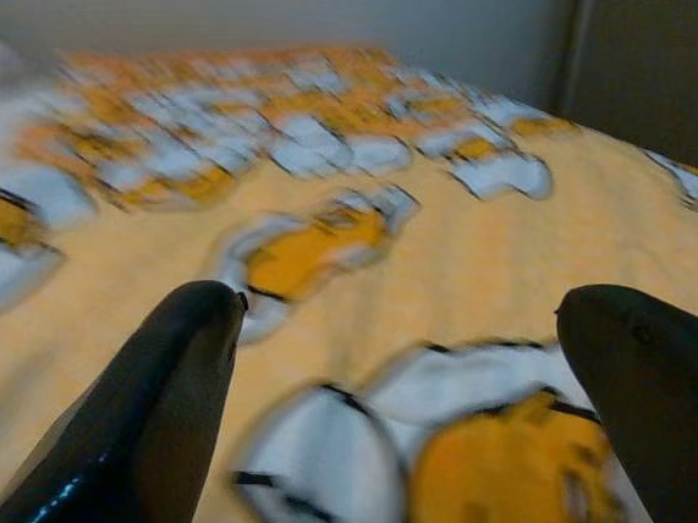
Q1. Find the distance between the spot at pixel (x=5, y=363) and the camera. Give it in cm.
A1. approx. 32.1 centimeters

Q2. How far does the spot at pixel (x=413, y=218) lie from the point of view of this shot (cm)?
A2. approx. 44.3 centimeters

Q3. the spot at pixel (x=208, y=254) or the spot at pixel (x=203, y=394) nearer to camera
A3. the spot at pixel (x=203, y=394)

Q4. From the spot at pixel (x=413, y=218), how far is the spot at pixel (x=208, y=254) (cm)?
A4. approx. 18.2 centimeters

